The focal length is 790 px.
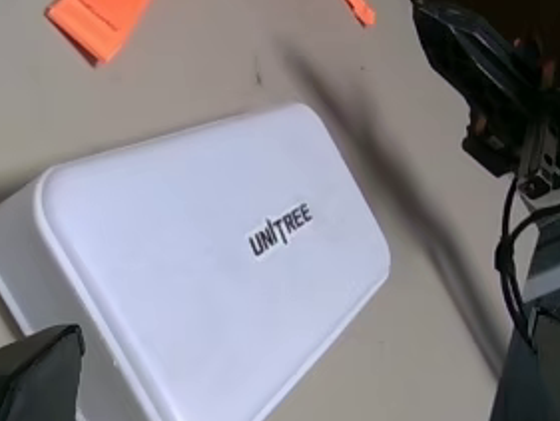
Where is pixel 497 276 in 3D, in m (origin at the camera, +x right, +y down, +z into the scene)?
(0.168, 0.052, 0.615)

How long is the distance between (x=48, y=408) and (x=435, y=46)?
1.147 ft

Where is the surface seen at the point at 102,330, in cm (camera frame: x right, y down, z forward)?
(-4.4, 3.0, 19.3)

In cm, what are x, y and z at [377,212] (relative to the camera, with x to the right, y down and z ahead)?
(5.5, 0.2, 45.3)

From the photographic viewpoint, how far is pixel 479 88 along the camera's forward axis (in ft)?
1.39

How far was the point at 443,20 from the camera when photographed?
0.41 meters

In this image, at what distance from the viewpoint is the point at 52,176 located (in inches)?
7.92

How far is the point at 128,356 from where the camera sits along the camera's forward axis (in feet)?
0.64

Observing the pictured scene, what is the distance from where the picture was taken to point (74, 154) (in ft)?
0.81

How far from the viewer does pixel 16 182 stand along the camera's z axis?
21.9 cm

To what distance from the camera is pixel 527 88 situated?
1.391 feet

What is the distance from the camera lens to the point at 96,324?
0.19 m

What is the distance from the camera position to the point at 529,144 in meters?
0.43
